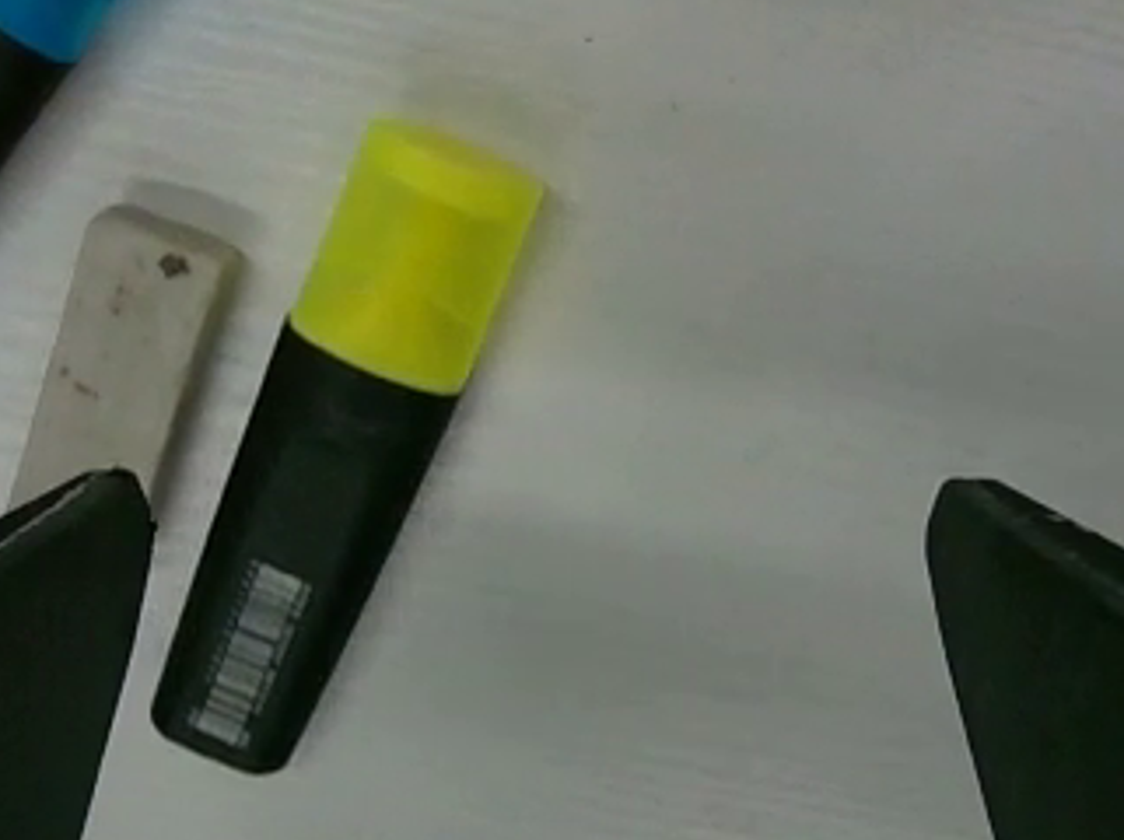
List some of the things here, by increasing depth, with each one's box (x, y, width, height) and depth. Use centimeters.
- yellow highlighter: [151, 119, 392, 655], 19.1 cm
- white eraser: [14, 206, 228, 312], 19.6 cm

